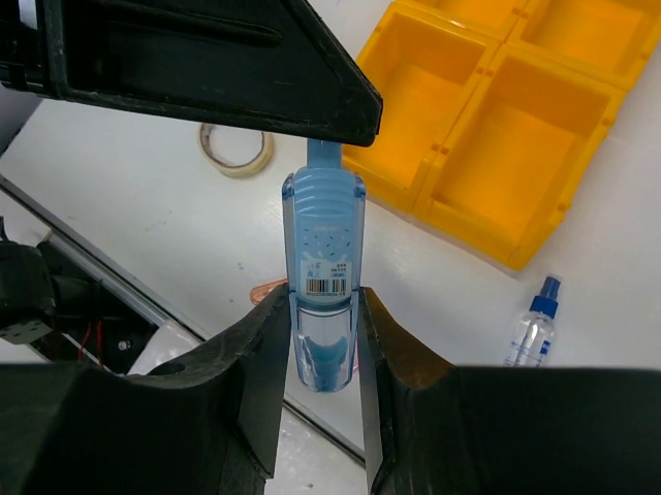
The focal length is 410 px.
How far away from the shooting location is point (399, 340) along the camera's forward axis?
0.308ft

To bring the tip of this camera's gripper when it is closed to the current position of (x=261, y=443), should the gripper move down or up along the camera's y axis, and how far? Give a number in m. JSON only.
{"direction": "down", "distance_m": 0.026}

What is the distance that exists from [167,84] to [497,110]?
1.385 ft

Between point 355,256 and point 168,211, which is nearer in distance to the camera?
point 355,256

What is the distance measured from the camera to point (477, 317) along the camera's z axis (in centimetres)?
41.2

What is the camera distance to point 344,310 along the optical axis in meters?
0.138

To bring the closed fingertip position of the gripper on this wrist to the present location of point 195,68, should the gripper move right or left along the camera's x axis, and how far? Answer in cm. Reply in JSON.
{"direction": "left", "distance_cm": 3.2}

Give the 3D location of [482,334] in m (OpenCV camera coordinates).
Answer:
(0.145, 0.091, 0.408)

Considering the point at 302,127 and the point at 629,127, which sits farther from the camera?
the point at 629,127

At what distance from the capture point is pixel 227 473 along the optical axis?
7.2 cm

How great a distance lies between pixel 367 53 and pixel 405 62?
0.088 meters

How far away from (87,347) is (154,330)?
85 mm

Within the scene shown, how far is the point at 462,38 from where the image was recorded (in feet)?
1.288

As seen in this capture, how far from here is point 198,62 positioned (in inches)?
4.15

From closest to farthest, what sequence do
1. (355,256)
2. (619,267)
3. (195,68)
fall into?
(195,68)
(355,256)
(619,267)

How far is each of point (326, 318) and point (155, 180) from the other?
1.467 ft

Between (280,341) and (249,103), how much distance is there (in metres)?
0.066

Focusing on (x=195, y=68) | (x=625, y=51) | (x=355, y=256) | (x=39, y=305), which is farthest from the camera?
(x=625, y=51)

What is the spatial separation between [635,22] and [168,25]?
53.3 cm

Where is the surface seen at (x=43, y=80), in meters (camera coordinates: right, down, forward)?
(-0.070, -0.039, 0.095)

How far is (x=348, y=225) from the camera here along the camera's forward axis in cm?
12.8

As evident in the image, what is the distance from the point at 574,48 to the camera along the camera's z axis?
1.468 ft

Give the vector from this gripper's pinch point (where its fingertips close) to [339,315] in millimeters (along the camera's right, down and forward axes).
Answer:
(6, 5, -12)

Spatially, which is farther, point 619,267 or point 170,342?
point 170,342

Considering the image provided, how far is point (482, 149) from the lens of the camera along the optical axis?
1.459ft

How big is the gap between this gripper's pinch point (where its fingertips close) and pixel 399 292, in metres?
0.291

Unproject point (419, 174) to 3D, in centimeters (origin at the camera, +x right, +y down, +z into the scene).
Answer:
(7.6, -6.6, 38.4)
